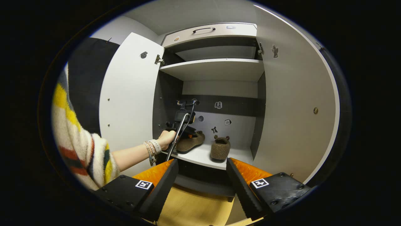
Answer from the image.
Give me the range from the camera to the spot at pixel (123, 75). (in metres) Roughly 0.260 m.
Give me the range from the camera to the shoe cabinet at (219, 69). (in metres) Roughly 0.417 m.
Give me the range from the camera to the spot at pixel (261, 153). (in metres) Roughly 0.240 m.
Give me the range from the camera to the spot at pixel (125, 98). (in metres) Roughly 0.299 m.
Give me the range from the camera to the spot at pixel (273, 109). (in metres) Roughly 0.210 m.
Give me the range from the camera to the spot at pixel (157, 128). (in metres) Roughly 0.494 m.
